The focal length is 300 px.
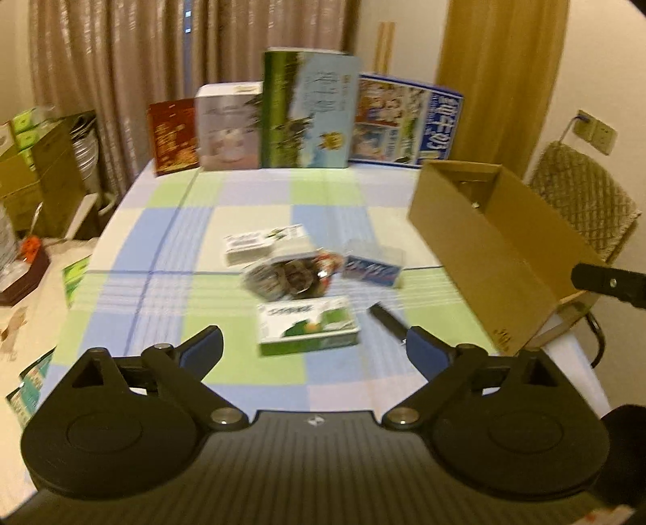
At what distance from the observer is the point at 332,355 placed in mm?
341

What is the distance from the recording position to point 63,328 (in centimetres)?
30.6

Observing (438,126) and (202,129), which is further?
(438,126)

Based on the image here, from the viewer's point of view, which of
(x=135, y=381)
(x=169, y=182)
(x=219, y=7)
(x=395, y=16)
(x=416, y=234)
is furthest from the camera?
(x=219, y=7)

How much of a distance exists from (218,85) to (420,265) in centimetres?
55.5

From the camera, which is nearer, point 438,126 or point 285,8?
point 438,126

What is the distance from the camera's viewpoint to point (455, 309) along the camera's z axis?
16.04 inches

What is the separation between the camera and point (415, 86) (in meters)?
0.60

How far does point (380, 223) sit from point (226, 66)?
122.2 cm

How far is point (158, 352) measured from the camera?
87 millimetres

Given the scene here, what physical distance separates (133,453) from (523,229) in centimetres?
64.6

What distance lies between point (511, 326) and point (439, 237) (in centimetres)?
19.5

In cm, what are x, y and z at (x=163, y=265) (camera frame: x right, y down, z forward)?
(-23.2, 1.4, 42.0)

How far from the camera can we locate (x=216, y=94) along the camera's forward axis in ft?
1.71

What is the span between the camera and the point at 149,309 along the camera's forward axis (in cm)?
36.0

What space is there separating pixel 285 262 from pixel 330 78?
404 millimetres

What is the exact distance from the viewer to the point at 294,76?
522mm

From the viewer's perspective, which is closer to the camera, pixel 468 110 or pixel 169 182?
pixel 169 182

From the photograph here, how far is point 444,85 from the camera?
67.9 centimetres

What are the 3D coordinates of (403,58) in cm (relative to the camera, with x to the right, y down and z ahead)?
(29.2, -65.8, 81.8)

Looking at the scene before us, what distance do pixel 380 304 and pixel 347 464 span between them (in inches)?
14.06

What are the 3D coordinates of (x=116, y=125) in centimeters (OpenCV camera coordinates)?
(-104.5, -68.6, 122.1)

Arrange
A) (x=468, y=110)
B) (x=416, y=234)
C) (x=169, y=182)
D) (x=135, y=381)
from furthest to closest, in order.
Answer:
1. (x=468, y=110)
2. (x=169, y=182)
3. (x=416, y=234)
4. (x=135, y=381)
